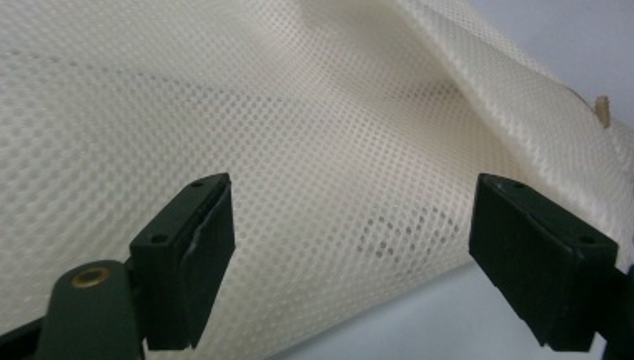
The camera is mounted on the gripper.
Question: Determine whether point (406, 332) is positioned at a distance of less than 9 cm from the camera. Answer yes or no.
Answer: No

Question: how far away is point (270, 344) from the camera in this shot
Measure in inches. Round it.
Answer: Approx. 5 in

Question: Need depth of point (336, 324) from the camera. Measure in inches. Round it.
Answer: Approx. 6 in

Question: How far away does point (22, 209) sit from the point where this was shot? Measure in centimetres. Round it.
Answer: Approx. 12 cm

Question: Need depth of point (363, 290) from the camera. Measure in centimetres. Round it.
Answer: Approx. 15 cm

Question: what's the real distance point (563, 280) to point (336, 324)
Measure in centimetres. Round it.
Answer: Approx. 10 cm

